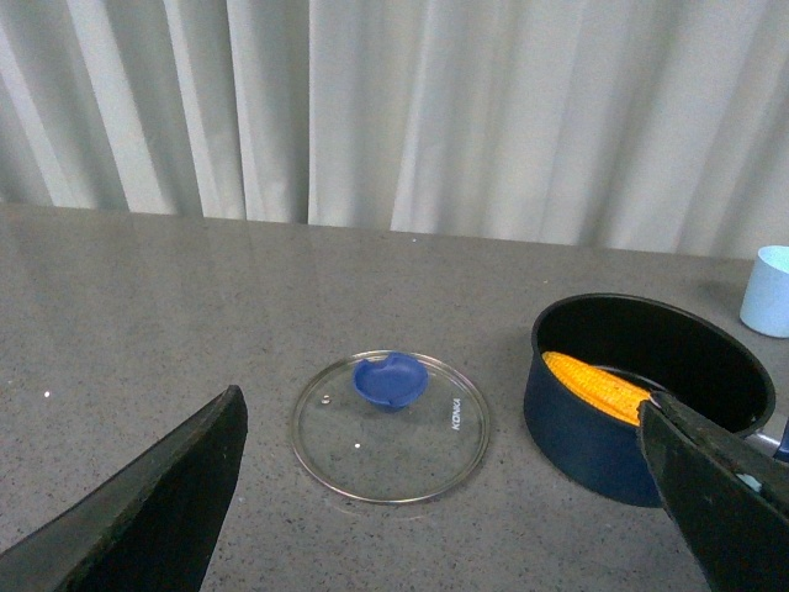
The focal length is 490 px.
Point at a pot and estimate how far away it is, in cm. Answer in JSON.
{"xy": [592, 438], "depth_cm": 34.3}
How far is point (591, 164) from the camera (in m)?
0.665
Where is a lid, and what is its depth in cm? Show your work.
Location: (391, 426)
Edges: (290, 427), (490, 427)
Span in the image = 490 - 290 = 200 px
Physical span ≈ 17.0 cm
Depth = focal length · physical span / span in the image = 490 · 17.0 / 200 = 41.6 cm
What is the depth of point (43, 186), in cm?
81.5
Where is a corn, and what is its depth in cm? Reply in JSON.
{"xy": [597, 384], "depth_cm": 36.1}
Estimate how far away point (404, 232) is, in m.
0.766
